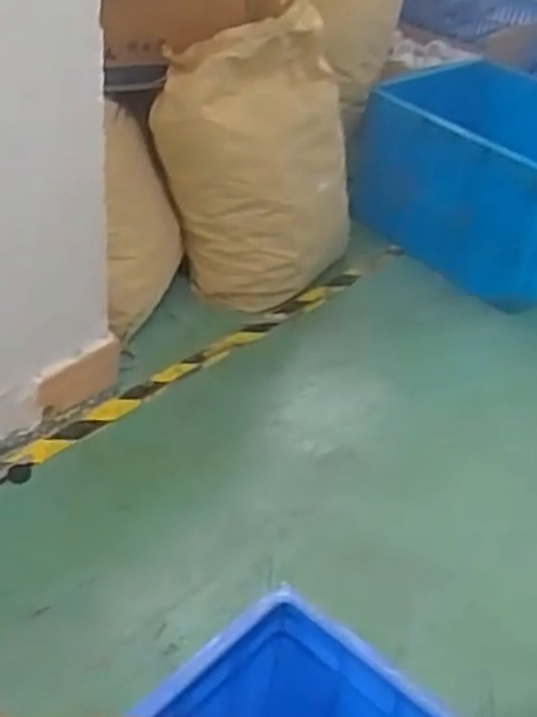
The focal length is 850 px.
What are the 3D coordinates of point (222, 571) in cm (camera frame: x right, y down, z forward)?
(-7.3, 32.8, 131.7)

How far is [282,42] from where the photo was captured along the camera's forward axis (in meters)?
1.525

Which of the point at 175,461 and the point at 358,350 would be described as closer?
the point at 175,461

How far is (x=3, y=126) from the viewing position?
1.246m

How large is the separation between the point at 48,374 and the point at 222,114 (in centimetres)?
57.5

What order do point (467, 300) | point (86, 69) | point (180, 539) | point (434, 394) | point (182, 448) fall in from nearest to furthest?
1. point (86, 69)
2. point (180, 539)
3. point (182, 448)
4. point (434, 394)
5. point (467, 300)

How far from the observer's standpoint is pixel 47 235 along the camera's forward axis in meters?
1.371

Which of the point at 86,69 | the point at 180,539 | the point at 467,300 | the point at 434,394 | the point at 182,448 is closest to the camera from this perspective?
the point at 86,69

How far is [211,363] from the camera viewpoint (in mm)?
1680

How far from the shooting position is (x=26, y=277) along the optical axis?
4.522 ft

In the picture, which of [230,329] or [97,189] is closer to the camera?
[97,189]

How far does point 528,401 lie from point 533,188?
49.5cm

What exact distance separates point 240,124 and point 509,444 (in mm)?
761

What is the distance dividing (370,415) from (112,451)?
0.486 m

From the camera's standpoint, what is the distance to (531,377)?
5.827 ft

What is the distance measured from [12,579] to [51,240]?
54.8cm

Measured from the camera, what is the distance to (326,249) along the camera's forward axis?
1.877 metres

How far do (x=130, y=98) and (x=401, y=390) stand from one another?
82.9 cm

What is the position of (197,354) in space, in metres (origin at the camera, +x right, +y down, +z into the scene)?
(-0.144, -0.008, 1.685)

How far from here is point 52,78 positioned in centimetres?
122.1

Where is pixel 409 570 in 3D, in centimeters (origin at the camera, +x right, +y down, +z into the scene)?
(21.2, 32.6, 136.0)

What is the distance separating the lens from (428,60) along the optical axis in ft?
8.256
